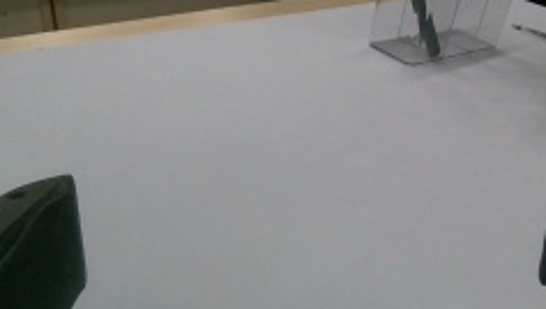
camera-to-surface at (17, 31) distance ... 139.9 centimetres.
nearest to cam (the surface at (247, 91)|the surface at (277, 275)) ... The surface at (277, 275).
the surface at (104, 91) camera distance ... 36.3 centimetres.
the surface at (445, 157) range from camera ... 32.6 centimetres.
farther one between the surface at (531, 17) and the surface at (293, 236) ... The surface at (531, 17).
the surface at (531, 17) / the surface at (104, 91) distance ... 50.9 centimetres.
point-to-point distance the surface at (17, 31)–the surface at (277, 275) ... 143.5 centimetres.
